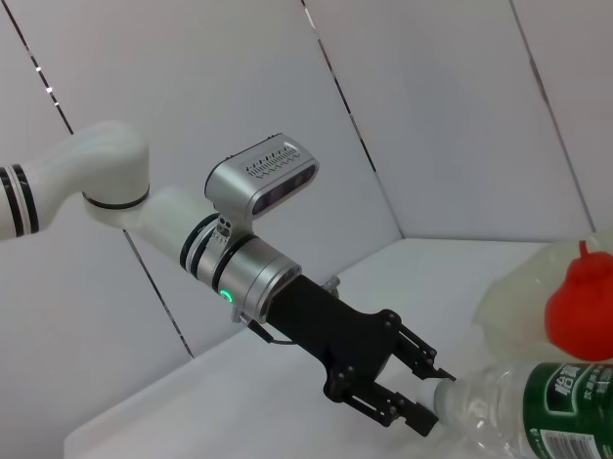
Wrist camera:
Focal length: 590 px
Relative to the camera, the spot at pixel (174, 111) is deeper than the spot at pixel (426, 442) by 42.8 cm.
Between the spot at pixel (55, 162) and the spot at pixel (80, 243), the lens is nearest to the spot at pixel (55, 162).
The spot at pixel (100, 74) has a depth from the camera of 83.6 cm.
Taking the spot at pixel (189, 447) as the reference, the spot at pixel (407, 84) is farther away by 18.5 cm.
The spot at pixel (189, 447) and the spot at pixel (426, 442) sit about 27.9 cm from each other.
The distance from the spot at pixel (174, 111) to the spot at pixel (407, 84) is 33.8 cm.
